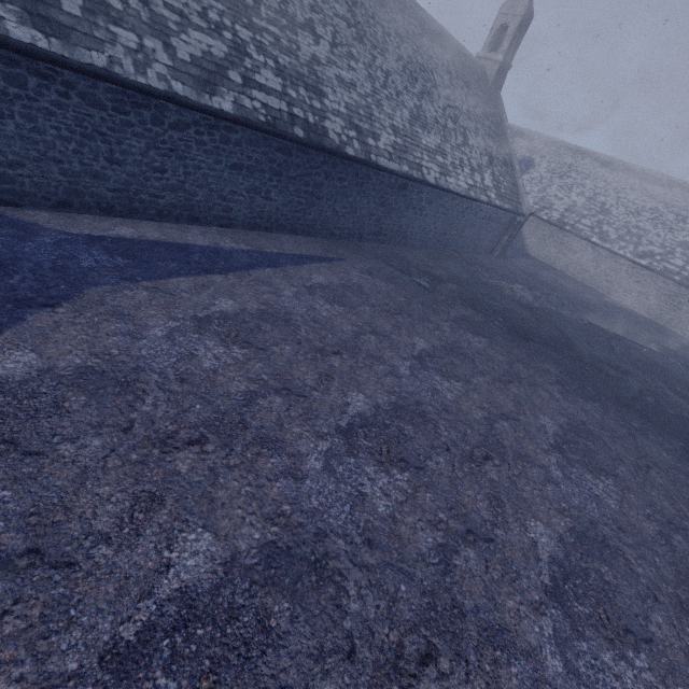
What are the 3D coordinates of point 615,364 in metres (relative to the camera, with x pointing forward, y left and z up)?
(13.00, -10.22, -0.75)

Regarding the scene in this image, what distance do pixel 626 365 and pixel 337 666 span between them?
1525cm

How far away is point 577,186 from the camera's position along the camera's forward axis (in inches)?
1160

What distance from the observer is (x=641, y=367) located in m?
13.9

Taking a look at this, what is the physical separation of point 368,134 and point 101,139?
8143mm

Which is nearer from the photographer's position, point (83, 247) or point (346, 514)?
point (346, 514)

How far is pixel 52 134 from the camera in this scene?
22.2 feet

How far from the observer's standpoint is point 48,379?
425 cm

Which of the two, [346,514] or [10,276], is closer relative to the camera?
[346,514]

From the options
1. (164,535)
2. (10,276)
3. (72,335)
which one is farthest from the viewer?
(10,276)

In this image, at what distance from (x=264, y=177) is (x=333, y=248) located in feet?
10.8

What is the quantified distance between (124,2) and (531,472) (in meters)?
12.2

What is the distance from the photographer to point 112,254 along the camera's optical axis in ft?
22.8

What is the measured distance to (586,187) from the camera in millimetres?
29234

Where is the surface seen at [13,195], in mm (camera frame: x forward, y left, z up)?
(6949, 6678, 3008)

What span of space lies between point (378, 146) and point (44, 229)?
399 inches

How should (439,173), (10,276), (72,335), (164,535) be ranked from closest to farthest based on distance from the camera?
(164,535), (72,335), (10,276), (439,173)

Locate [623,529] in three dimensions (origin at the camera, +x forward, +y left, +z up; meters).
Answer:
(5.77, -4.68, -3.09)

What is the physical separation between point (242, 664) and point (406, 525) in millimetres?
2266

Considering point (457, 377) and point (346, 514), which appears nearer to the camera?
point (346, 514)

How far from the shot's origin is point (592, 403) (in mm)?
9422

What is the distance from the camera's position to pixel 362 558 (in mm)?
3850

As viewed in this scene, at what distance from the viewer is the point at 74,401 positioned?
163 inches
